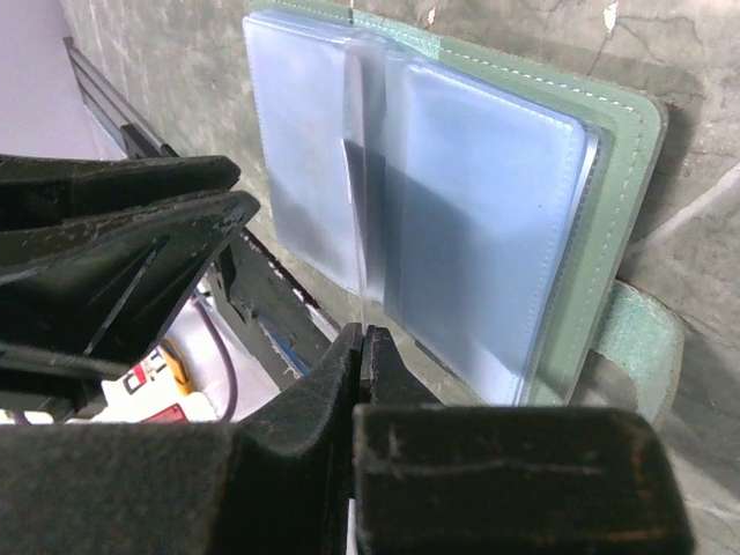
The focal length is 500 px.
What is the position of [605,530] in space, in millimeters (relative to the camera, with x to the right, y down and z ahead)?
(14, 15, 29)

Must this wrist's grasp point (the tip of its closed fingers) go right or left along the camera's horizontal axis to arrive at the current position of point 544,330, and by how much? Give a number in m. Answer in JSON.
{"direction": "right", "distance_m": 0.045}

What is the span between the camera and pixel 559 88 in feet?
0.339

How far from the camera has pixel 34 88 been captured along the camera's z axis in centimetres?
56.5

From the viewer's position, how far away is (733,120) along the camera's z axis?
3.26 inches

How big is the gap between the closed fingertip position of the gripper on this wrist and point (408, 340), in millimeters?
57

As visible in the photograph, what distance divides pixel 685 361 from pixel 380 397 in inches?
2.73

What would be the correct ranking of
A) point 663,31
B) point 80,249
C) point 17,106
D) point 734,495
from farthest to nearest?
point 17,106 > point 80,249 > point 734,495 > point 663,31

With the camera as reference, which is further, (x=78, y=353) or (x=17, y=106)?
(x=17, y=106)

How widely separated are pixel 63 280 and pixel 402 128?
11.9cm

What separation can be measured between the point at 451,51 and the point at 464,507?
119 mm

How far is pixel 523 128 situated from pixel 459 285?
5.2 centimetres

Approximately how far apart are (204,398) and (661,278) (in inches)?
28.83

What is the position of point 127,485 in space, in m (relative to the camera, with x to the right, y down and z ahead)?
(-0.015, 0.013, 0.032)

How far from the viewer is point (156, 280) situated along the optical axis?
18.9 cm

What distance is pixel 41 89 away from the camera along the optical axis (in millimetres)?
569

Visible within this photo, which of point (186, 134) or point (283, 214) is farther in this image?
point (186, 134)

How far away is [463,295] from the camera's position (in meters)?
0.147

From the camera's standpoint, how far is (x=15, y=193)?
165 millimetres

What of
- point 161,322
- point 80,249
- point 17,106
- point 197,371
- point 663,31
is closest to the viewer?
point 663,31

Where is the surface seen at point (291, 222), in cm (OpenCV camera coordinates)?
(-3.2, -2.3, 20.9)

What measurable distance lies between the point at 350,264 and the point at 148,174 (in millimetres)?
81

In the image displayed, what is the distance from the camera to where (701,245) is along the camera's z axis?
3.72 inches

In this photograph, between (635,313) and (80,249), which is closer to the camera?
(635,313)

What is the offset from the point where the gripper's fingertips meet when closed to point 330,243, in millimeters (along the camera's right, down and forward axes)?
(-15, -31, 42)

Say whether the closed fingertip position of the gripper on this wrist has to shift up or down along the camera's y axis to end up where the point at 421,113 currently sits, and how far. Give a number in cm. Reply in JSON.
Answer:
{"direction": "up", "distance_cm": 6.2}

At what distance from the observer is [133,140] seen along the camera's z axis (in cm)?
43.1
